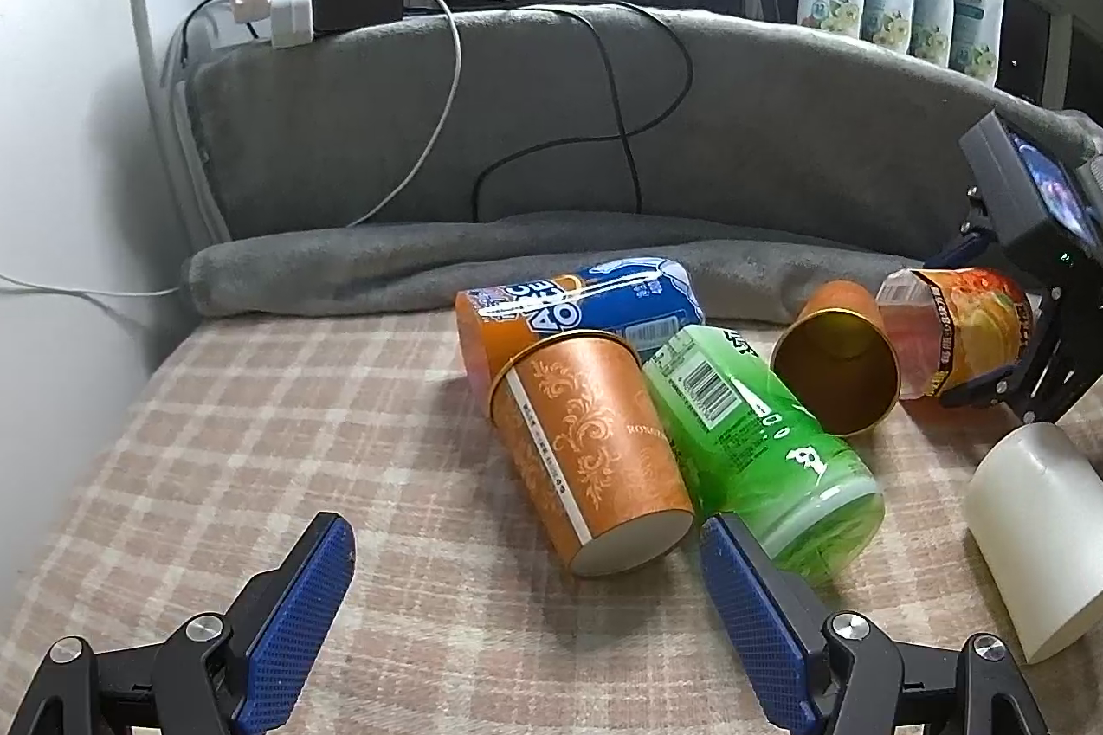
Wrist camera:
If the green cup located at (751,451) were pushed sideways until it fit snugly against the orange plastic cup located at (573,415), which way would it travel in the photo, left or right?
left
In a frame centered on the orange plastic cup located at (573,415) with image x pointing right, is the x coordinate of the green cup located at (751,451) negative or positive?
positive
